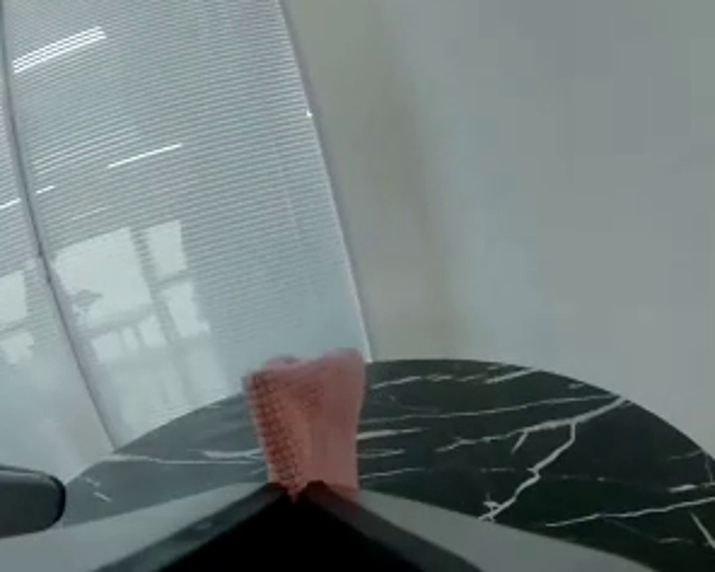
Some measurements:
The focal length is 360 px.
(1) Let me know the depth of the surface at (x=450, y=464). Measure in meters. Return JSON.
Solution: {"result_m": 0.354}
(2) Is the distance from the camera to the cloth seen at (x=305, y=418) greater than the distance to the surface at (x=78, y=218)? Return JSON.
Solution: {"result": false}
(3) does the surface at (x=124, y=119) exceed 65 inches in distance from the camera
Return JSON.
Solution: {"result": false}
